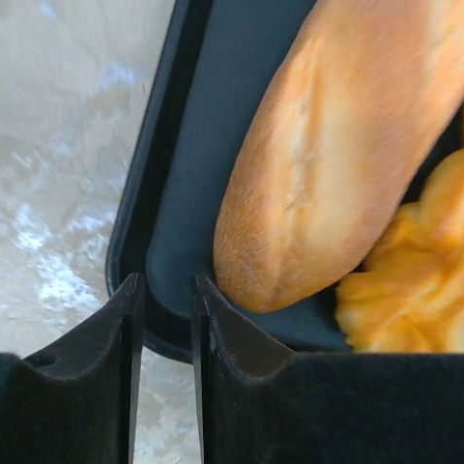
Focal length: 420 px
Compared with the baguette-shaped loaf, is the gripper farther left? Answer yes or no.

Yes.

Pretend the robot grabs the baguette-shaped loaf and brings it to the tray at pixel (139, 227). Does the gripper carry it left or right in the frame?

left

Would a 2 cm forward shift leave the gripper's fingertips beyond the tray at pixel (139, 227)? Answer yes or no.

No.

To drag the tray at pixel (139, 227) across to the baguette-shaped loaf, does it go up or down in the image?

up

